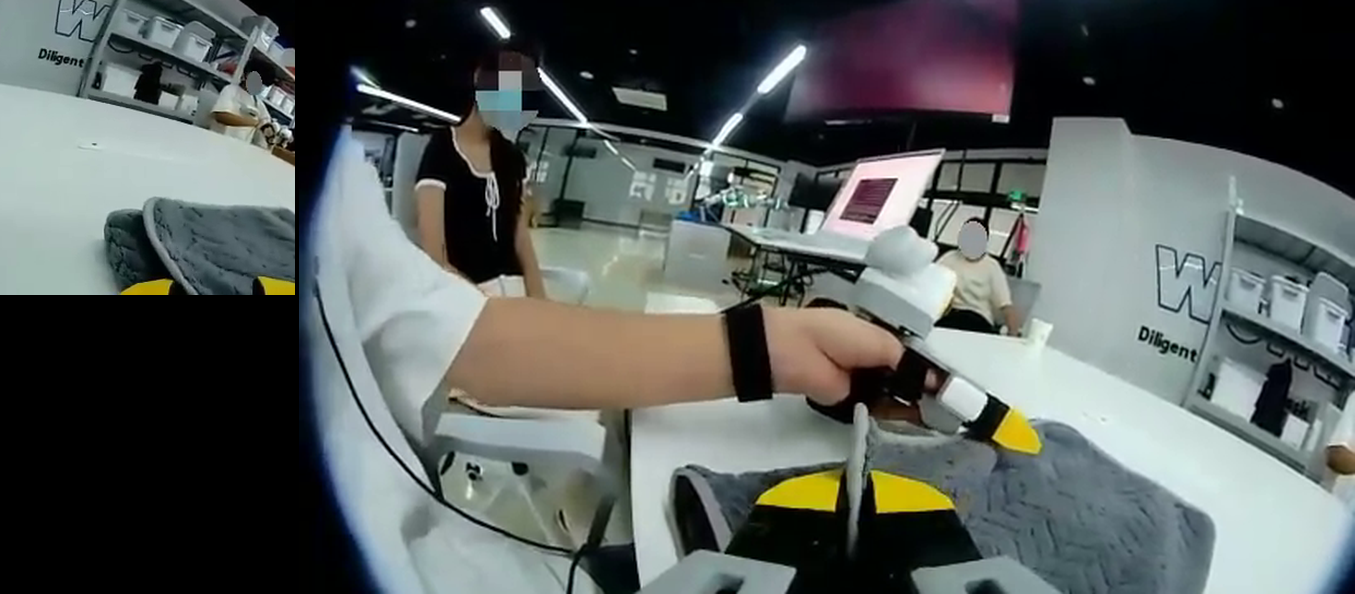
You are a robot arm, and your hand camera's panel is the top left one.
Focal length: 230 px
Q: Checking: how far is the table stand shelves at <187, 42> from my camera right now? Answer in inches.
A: Around 81.0in
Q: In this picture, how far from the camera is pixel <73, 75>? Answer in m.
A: Around 2.376m
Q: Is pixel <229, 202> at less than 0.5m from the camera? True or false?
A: True
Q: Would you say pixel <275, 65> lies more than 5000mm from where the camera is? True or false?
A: False
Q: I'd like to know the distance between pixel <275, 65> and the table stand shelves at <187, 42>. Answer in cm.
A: Around 144.5cm
